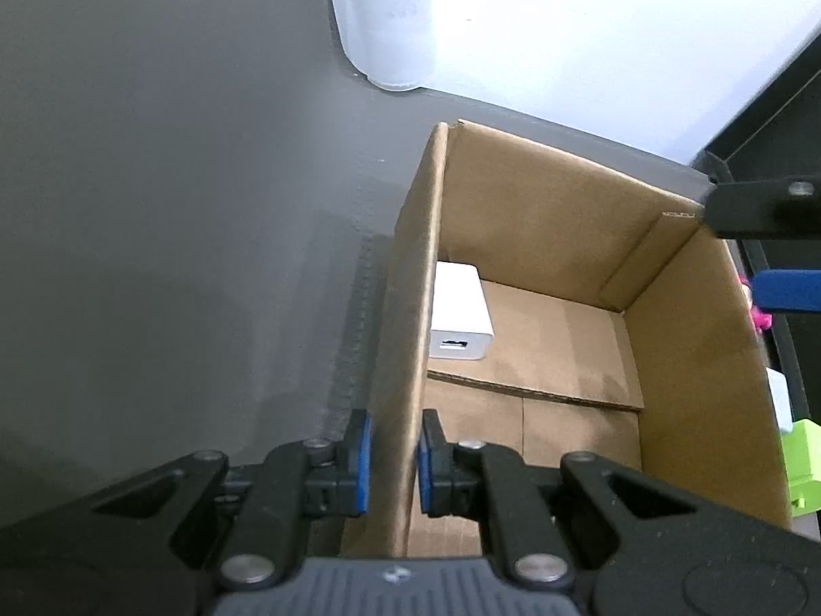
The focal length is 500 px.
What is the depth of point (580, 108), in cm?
43.1
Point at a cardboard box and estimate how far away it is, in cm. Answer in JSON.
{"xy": [626, 352], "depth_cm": 27.3}
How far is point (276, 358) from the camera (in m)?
0.221
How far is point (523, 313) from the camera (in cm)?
27.2
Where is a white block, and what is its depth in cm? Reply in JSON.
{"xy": [461, 331], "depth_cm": 22.8}
